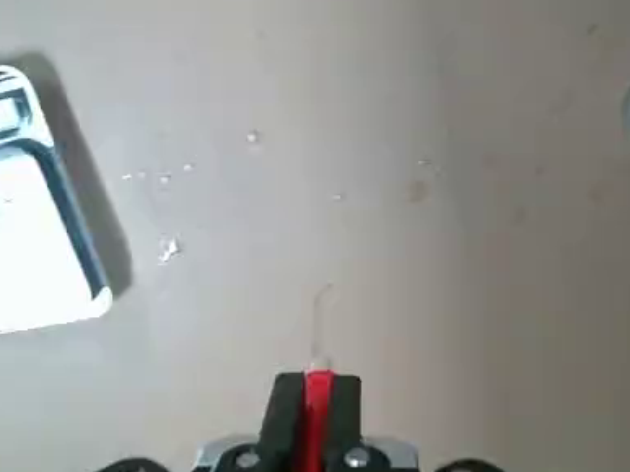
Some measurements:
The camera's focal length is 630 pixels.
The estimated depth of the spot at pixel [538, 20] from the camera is 40.1cm.
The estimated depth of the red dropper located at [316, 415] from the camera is 14.0cm.
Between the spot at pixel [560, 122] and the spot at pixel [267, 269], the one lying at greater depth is the spot at pixel [267, 269].
